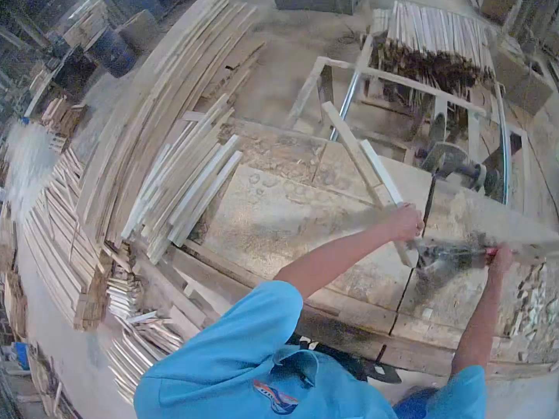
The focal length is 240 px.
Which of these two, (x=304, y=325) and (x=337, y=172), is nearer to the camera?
(x=304, y=325)

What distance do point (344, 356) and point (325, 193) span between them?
0.468 meters

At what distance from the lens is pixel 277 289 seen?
33.5cm

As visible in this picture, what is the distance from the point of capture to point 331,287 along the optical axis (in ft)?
1.986

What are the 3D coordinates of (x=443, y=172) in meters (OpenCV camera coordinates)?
(0.557, -0.120, 0.668)

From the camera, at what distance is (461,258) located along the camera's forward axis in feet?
1.757

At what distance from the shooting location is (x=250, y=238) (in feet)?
2.294

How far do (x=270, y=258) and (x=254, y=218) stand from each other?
0.129 m

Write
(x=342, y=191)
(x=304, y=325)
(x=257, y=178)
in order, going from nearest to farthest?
(x=304, y=325)
(x=342, y=191)
(x=257, y=178)

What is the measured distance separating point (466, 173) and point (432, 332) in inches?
22.47

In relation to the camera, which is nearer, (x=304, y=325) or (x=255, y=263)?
(x=304, y=325)

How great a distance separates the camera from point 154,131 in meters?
1.569

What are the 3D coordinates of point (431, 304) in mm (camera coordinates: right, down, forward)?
(418, 271, 530)

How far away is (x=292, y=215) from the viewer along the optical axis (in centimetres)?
69.2

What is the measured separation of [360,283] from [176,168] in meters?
0.700

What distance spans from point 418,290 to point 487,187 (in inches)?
19.75

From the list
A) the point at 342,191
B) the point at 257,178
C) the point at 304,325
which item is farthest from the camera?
the point at 257,178

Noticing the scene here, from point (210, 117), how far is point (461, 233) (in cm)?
96.3

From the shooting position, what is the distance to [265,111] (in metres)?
1.833

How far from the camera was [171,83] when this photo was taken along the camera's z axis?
5.000 feet

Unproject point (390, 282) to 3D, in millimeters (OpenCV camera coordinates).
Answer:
(299, 203, 579)

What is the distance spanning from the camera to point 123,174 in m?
1.504

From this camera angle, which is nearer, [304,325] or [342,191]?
[304,325]
